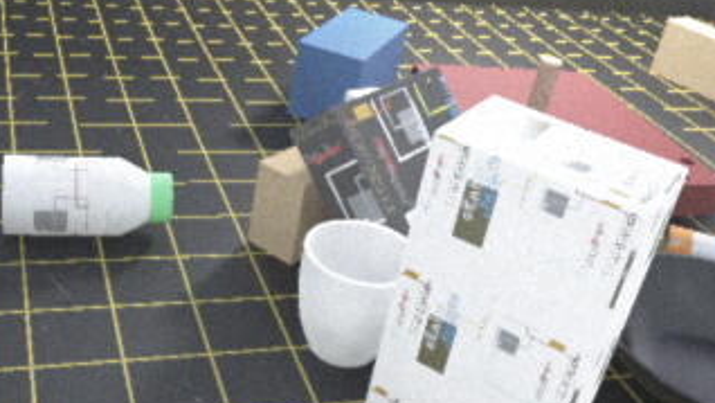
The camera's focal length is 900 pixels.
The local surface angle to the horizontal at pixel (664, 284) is 48°.
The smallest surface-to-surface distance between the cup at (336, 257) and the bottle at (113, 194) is 4.0 in.
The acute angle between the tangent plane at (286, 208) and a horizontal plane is 90°.
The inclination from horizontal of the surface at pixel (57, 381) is 0°.
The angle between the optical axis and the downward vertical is 61°.
